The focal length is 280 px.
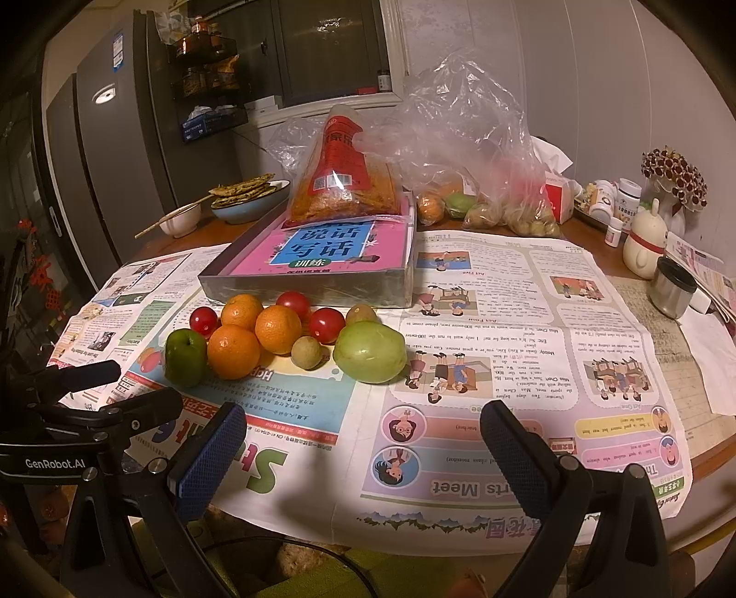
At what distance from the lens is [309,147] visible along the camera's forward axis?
0.513 m

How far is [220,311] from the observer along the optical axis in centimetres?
28.2

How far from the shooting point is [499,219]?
0.355m

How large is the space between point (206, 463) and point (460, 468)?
0.129 m

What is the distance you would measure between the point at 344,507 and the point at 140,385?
0.723 ft

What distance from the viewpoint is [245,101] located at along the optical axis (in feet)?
3.530

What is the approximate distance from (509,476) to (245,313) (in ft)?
0.715

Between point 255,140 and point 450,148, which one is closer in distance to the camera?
point 450,148

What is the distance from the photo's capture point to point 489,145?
27.7 cm

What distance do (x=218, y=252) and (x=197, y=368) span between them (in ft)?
0.997

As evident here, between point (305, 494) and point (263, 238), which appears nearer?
point (305, 494)

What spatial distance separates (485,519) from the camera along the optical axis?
0.365 feet

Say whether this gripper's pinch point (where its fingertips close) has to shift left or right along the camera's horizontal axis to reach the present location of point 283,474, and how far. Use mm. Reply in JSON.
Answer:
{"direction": "left", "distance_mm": 50}

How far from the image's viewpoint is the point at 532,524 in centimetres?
10.1

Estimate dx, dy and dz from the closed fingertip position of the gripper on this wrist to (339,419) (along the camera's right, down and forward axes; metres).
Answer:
(-0.017, 0.026, 0.043)

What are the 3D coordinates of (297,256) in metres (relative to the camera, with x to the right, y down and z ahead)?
(-0.082, -0.079, 0.332)

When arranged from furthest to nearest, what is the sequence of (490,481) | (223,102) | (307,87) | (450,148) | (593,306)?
(307,87) → (223,102) → (450,148) → (593,306) → (490,481)

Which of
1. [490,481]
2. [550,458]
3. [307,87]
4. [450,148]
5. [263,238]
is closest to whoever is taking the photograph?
[550,458]

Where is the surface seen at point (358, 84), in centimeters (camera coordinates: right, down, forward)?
(-3.4, -117.8, 103.5)

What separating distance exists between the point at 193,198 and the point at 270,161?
20.04 inches

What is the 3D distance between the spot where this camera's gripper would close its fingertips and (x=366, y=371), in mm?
46

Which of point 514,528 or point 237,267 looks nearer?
point 514,528

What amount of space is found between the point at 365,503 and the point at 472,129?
402mm

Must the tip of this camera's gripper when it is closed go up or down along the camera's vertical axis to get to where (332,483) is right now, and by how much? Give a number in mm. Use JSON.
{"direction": "down", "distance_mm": 54}

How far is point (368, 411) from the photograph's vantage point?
17.5cm

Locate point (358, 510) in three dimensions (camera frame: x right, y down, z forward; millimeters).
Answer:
(-4, 100, 125)

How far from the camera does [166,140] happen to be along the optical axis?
704mm
